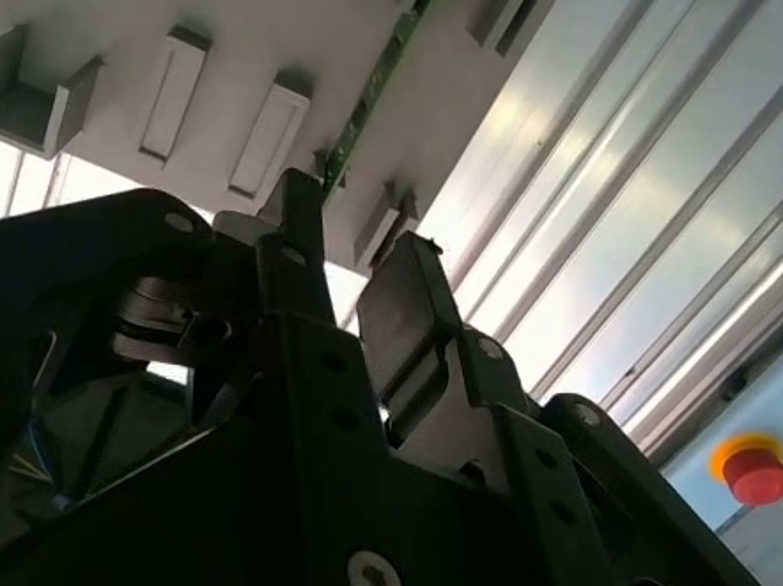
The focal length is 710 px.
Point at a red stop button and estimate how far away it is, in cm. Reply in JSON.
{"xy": [755, 473], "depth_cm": 34.7}
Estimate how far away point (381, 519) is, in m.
0.072
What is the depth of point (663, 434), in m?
0.403
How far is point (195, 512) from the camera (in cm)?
7.2
